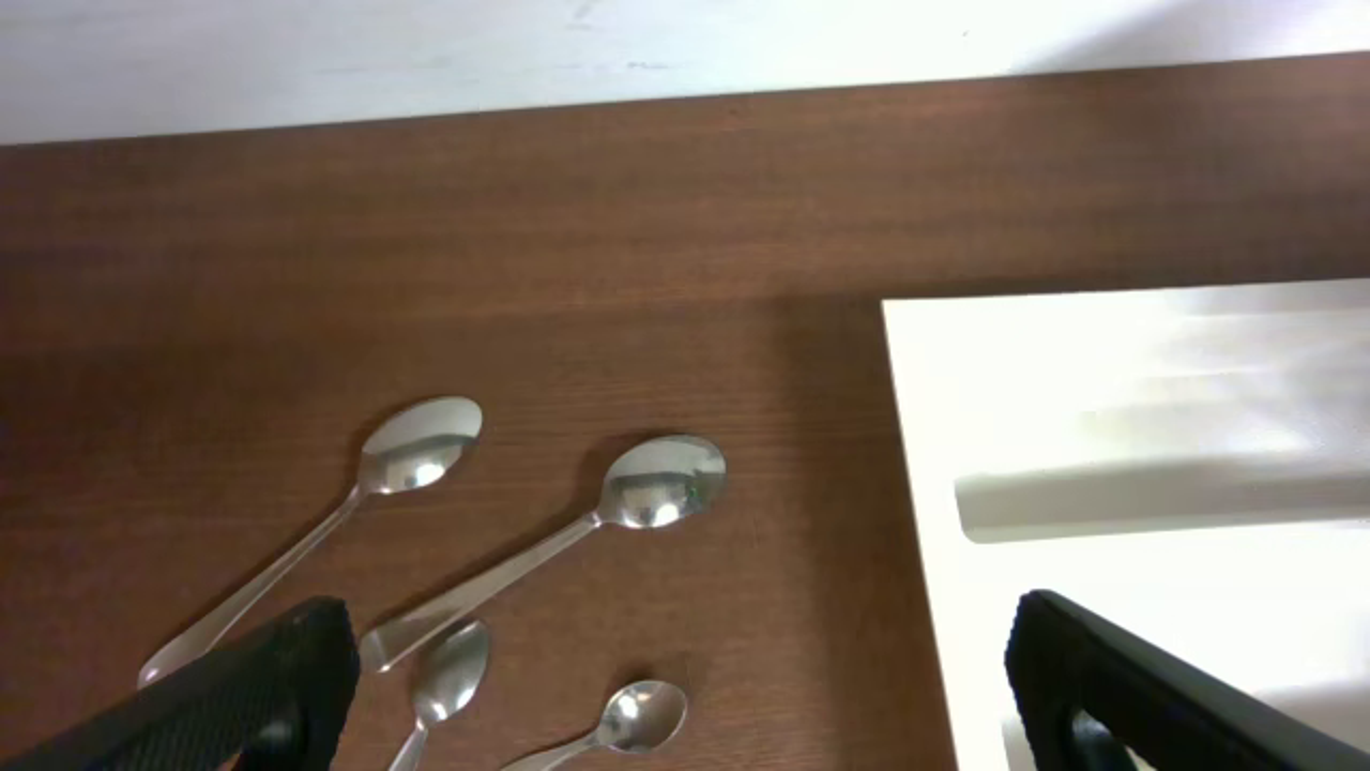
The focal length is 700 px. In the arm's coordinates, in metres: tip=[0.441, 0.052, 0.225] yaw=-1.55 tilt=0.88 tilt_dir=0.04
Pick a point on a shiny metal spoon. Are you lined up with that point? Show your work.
Shiny metal spoon: at (416, 446)
Going straight down, the gripper lands at: (696, 677)
Gap right in the image ≈ -0.138 m
Gap up in the image ≈ 0.103 m
Image right, in the arm's axes = (cos(yaw), sin(yaw)) = (cos(-1.55), sin(-1.55)) = (0.021, -1.000)
Image up, in the arm's axes = (-sin(yaw), cos(yaw)) = (1.000, 0.021)
Move = gap right × image right + gap up × image up = -0.138 × (0.021, -1.000) + 0.103 × (1.000, 0.021) = (0.100, 0.140) m
New position = tip + move = (0.441, 0.052) + (0.100, 0.140) = (0.541, 0.192) m
Length of the move = √(0.100² + 0.140²) = 0.172 m
Lined up (within 0.02 m)? 0.172 ≥ 0.02, so no
